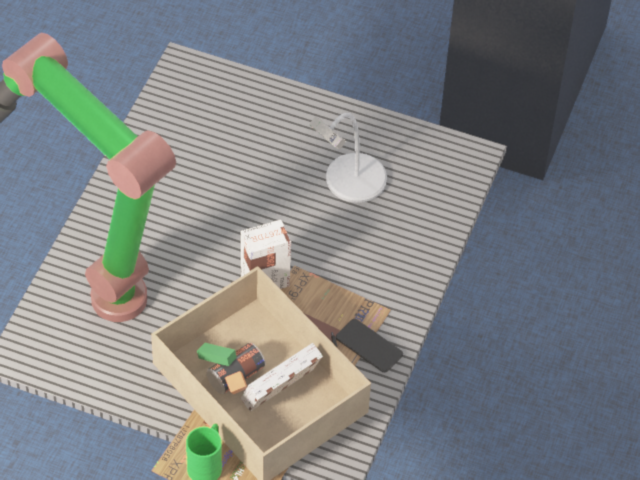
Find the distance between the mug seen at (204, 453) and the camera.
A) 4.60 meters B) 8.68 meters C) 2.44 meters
A
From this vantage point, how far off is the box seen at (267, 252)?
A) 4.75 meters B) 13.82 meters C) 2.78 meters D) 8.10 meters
A
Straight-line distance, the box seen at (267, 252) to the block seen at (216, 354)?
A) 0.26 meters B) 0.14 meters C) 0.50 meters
A
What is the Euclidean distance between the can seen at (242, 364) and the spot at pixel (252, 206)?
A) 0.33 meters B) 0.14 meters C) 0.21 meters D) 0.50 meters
D
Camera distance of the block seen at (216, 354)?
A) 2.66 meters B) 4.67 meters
B
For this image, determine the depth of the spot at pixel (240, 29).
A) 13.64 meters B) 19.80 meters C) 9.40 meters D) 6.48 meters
D
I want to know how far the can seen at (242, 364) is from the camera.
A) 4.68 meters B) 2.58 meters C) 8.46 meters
A
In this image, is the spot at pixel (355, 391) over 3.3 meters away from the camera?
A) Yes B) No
A
